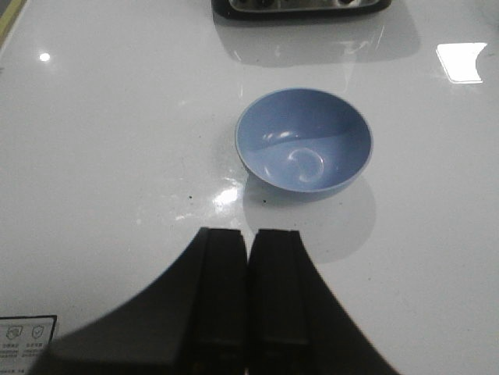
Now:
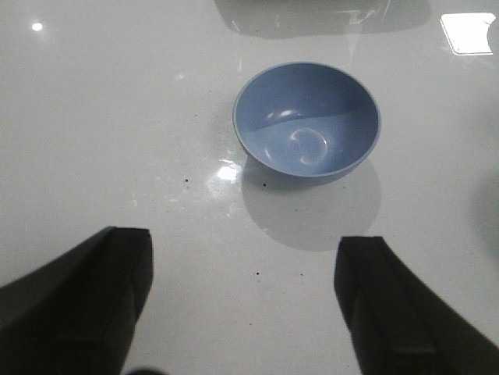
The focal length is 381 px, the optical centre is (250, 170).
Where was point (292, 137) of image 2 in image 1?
[290, 157]
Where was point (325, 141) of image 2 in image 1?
[321, 160]
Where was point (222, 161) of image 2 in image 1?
[224, 179]
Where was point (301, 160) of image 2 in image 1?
[299, 177]
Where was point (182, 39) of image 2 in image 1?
[188, 67]
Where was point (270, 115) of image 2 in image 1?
[269, 136]
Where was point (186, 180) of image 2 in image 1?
[190, 196]
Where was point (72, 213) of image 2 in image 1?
[81, 228]
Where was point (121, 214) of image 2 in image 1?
[127, 229]
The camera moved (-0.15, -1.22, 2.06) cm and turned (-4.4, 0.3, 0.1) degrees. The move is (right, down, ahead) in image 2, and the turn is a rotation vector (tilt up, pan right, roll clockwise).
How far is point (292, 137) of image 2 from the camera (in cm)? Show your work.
In image 1: (290, 157)
Lens distortion: small
Corrected for the turn = (290, 157) rotated by (4.4, -0.3, -0.1) degrees = (288, 128)
Shift in y = 128 − 137 = -9 px, too small to triangulate
Depth ≈ 40.4 cm
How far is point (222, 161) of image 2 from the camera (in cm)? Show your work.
In image 1: (224, 179)
Lens distortion: small
Corrected for the turn = (224, 179) rotated by (4.4, -0.3, -0.1) degrees = (222, 150)
Shift in y = 150 − 161 = -11 px
Pixels from centre = 150 − 170 = -20 px
Depth = (focal length × move down − pixels from centre × move ahead) ÷ shift = (381 × (-1.22) − (-20) × 2.06) ÷ (-11) = (-464.82 − (-41.2)) ÷ (-11) = -423.62 ÷ (-11) = 38.5 cm
